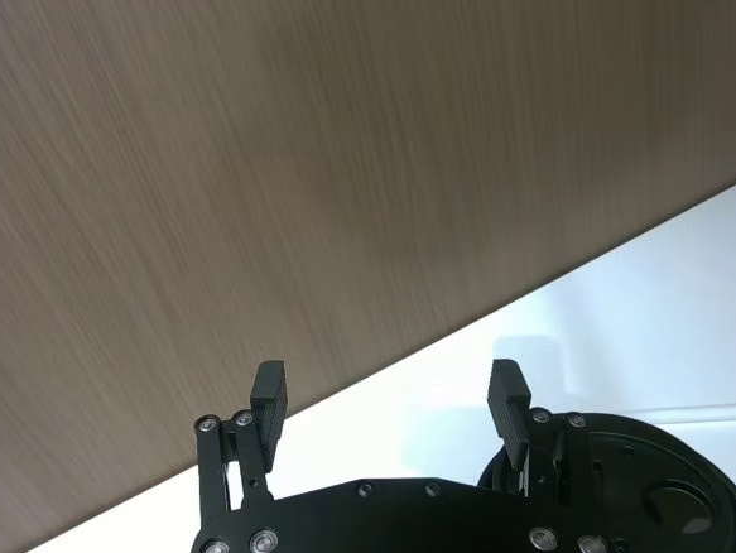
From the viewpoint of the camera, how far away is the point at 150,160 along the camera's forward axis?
0.318 m

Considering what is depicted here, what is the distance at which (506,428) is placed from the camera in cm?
16.3

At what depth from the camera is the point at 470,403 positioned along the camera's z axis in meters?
0.376

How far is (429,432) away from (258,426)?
8.92 inches

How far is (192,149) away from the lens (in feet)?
1.072

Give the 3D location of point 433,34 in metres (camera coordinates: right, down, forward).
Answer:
(0.049, -0.182, 0.371)

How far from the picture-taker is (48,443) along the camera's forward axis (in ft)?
1.129

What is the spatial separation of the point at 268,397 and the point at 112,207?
0.217 meters

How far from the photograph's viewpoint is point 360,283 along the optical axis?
1.348 feet

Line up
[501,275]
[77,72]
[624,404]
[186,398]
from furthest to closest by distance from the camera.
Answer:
[501,275] > [186,398] > [624,404] > [77,72]

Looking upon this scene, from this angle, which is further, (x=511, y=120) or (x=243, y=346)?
(x=511, y=120)

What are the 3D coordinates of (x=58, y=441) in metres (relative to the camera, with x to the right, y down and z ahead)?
(-0.217, 0.116, 0.346)

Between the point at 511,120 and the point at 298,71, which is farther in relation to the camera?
the point at 511,120

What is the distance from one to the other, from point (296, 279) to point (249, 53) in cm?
16.2

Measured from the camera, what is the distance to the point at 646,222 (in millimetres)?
537

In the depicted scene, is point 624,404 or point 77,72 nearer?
point 77,72

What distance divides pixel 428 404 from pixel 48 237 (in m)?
0.287

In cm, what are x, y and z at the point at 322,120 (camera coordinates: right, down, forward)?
(-3.3, -11.2, 35.7)

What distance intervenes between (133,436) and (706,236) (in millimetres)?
557

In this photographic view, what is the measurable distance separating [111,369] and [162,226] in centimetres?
10.8

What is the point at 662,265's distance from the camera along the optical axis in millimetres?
471

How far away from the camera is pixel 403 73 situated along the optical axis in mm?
370

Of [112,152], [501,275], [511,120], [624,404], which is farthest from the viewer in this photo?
[501,275]
